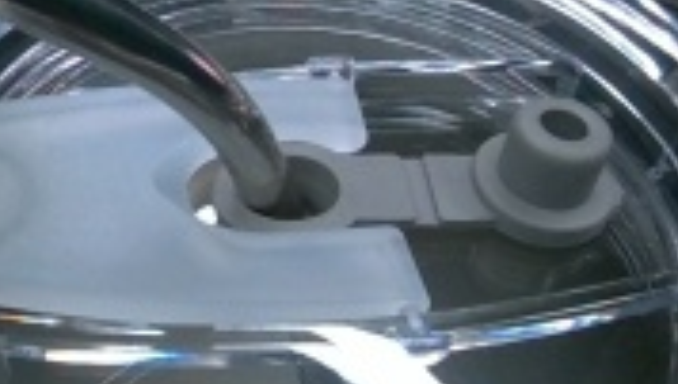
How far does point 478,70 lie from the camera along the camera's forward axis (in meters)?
0.108

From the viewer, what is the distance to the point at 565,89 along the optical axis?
0.349 feet

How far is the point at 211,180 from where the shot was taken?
0.276ft

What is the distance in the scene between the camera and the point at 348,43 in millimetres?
115

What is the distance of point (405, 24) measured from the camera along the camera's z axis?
0.374ft

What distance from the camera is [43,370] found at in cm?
7.2

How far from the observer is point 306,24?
11.5 cm
